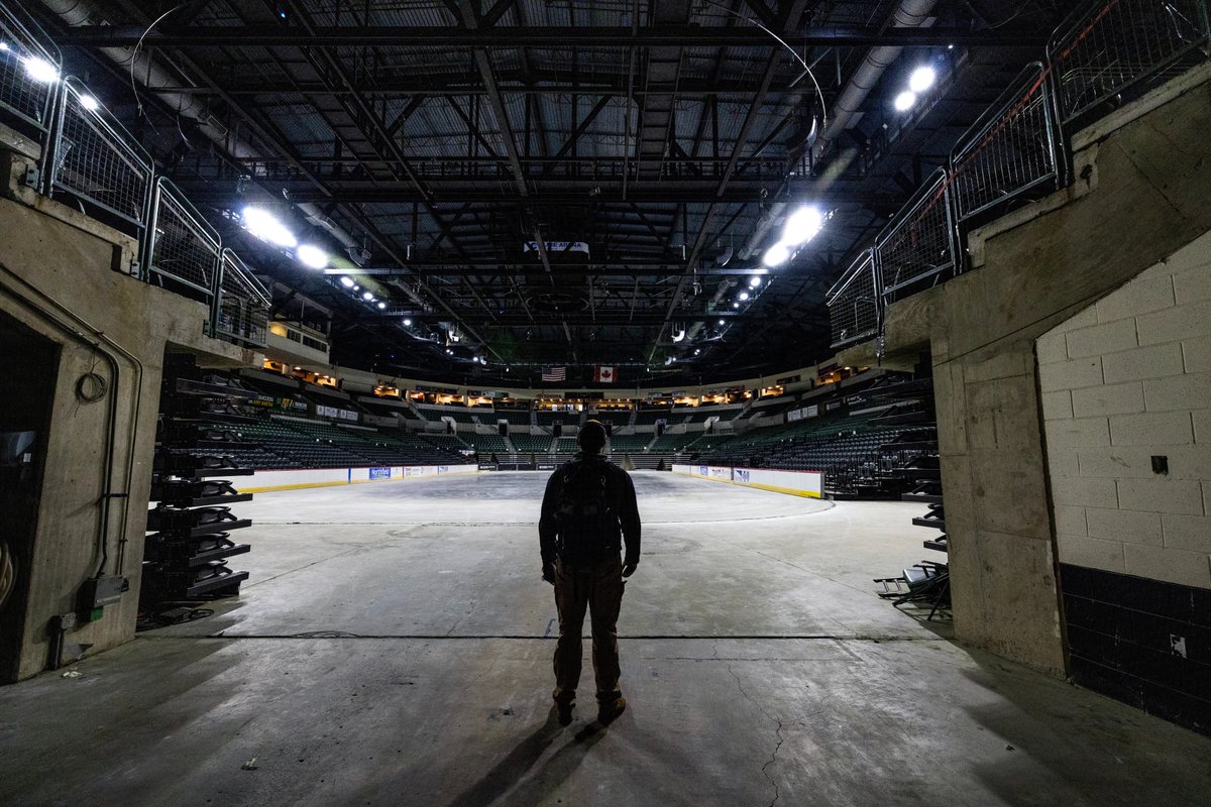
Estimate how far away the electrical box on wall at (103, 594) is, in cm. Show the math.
Opposite edges: (77, 598), (129, 584)
True size ~ 38.1 cm
Size in pixels = sqrt((129 - 77)**2 + (598 - 584)**2) = 54 px
Focal length ~ 430 px
Depth = focal length * true size / size in pixels = 430 * 38.1 / 54 = 303.4 cm
